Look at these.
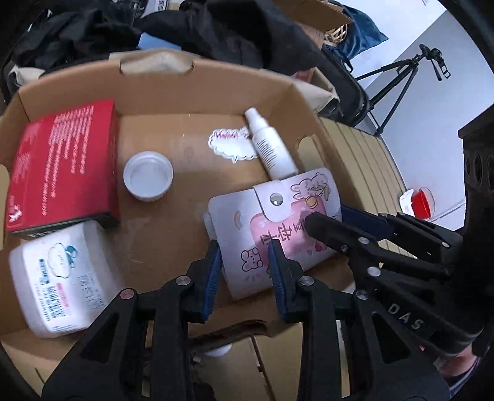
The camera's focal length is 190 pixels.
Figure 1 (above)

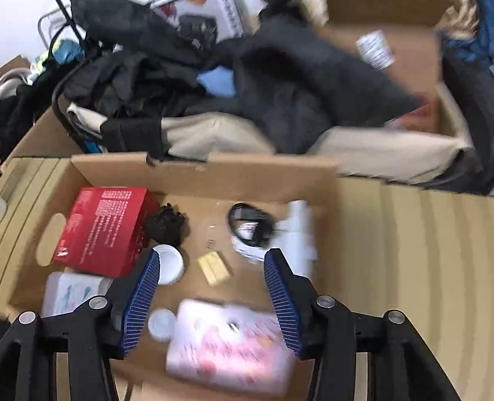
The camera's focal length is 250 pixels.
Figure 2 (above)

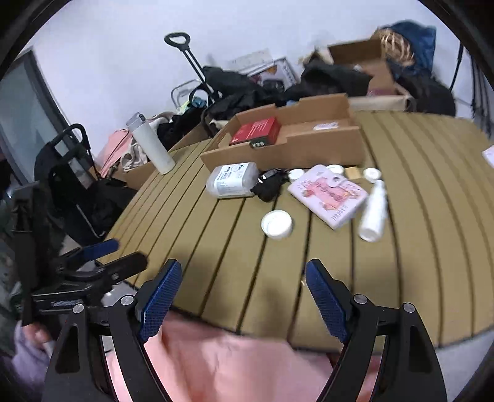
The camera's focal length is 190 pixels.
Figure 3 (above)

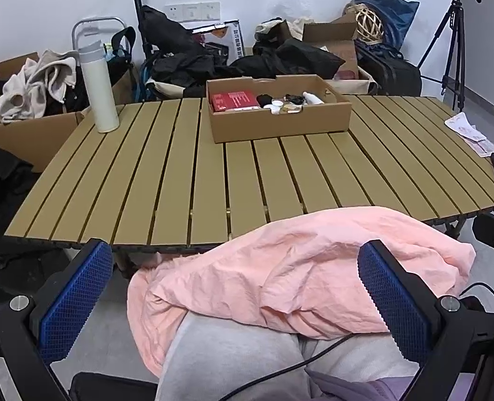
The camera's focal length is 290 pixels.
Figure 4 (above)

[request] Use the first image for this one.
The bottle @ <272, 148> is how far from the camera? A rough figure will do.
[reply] 7 inches
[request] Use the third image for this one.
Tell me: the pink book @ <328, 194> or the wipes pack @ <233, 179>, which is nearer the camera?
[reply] the pink book
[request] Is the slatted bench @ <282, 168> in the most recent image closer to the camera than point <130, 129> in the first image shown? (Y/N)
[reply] N
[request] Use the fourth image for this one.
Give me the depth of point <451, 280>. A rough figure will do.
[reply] 10 inches
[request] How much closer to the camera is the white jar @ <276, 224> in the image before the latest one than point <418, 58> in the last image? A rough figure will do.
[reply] 38 inches
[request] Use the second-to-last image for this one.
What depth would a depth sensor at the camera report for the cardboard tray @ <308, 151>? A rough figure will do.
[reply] 11 inches
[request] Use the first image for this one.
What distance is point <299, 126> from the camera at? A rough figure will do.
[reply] 8 inches
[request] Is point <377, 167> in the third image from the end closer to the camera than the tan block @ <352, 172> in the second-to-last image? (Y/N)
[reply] N
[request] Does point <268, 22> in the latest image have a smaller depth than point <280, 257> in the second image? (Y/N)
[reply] N
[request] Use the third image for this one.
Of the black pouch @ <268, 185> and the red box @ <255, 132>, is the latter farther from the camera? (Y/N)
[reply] Y
